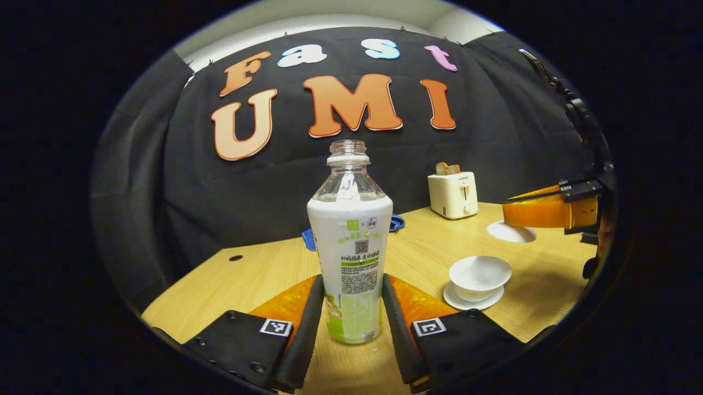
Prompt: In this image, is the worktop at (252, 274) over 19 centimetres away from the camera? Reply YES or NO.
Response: YES.

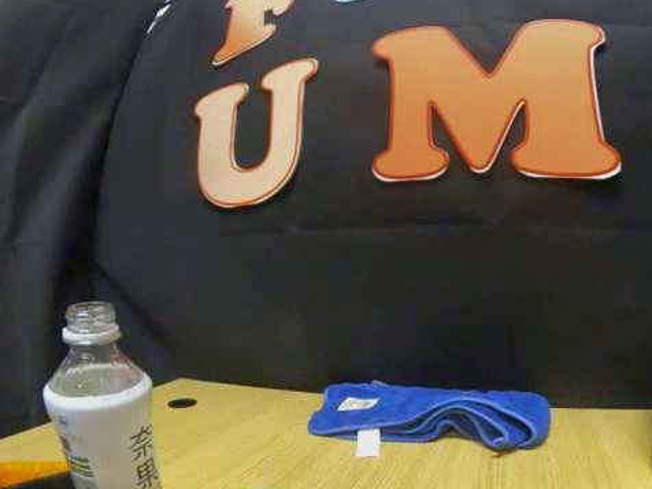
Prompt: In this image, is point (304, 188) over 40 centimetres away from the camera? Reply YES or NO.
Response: YES.

